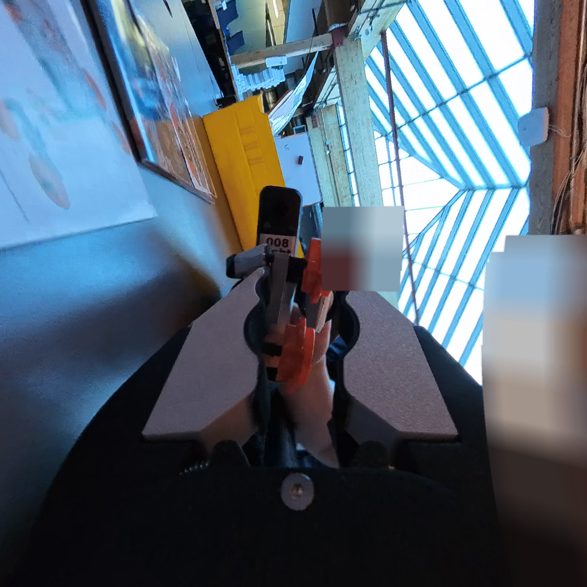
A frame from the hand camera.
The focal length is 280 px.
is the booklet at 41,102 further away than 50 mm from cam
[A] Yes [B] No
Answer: A
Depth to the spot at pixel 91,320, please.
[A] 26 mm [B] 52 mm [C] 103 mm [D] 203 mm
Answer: C
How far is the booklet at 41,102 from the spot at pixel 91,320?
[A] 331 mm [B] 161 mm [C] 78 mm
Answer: C
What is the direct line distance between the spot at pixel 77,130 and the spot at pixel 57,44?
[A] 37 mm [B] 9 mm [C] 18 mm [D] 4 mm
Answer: A
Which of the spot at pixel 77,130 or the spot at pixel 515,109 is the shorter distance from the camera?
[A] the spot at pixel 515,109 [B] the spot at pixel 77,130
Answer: B
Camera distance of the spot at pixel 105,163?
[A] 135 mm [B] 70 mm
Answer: A
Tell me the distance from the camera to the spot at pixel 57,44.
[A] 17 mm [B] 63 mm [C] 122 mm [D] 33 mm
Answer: C
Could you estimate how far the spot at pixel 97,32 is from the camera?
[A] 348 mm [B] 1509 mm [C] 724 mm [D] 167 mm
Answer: D
